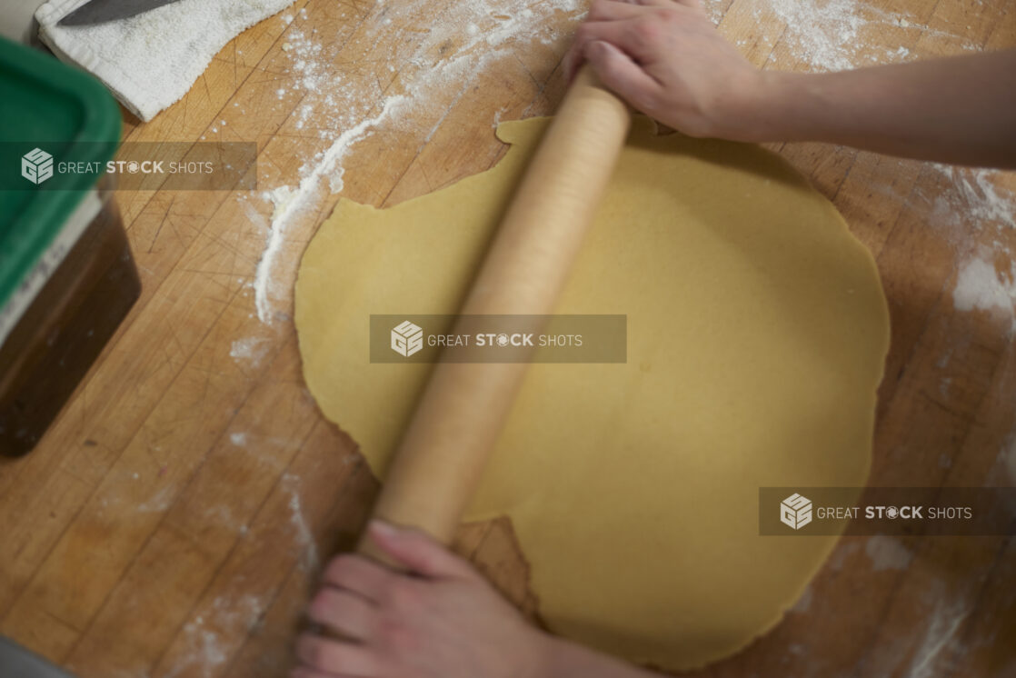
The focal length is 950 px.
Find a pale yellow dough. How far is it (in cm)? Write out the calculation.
Pixel: (645, 420)
Edge pixels: (324, 224), (857, 485)
Apparent size = sqrt((857 - 324)^2 + (485 - 224)^2) = 593 px
Real size ≈ 36.0 cm
Depth = focal length * real size / apparent size = 950 * 36.0 / 593 = 57.7 cm
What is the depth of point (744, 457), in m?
0.563
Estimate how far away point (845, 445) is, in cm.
57.0
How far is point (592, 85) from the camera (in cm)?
60.4
